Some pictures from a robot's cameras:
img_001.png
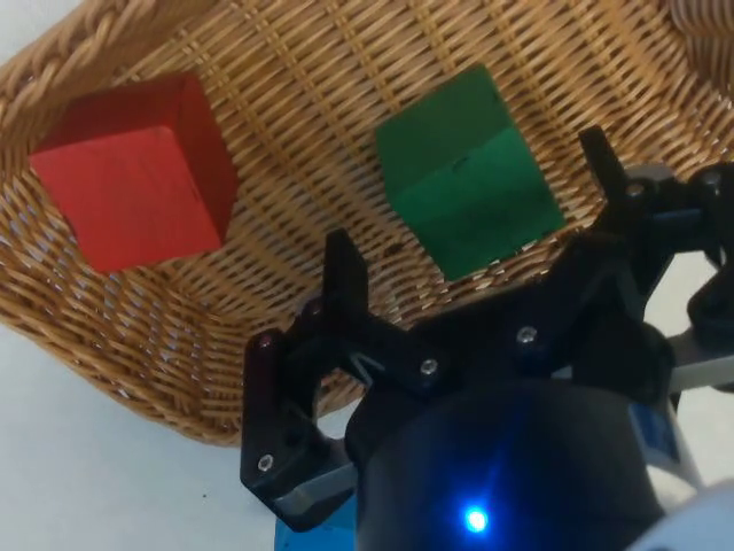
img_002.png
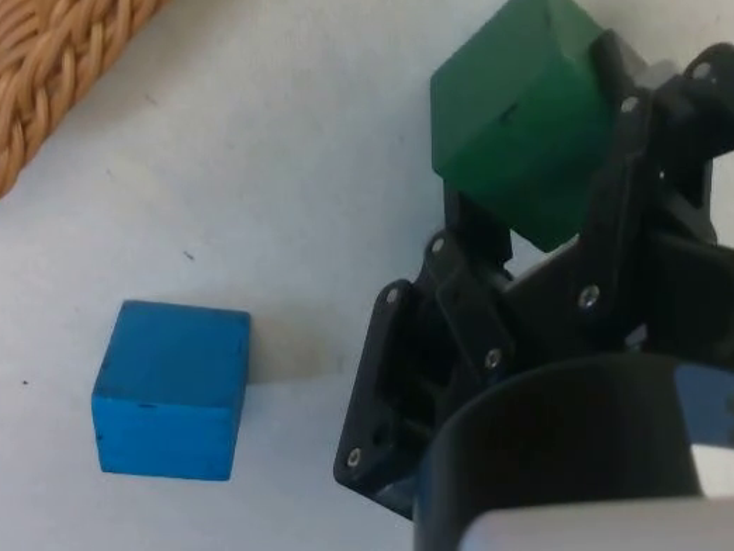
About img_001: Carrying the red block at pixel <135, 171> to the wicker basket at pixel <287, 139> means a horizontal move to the right in the frame.
